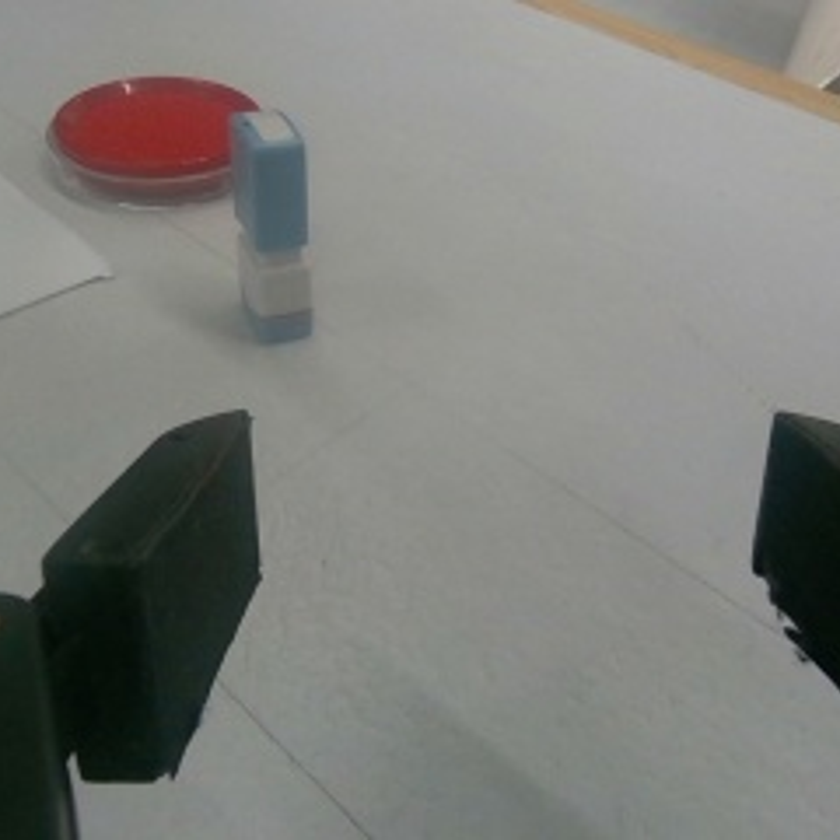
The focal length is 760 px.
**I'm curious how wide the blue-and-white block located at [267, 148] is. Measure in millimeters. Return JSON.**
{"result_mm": 18}

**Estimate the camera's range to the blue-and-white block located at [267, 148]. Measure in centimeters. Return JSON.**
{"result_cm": 18.6}

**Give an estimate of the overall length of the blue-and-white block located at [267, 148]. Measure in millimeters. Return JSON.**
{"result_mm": 34}

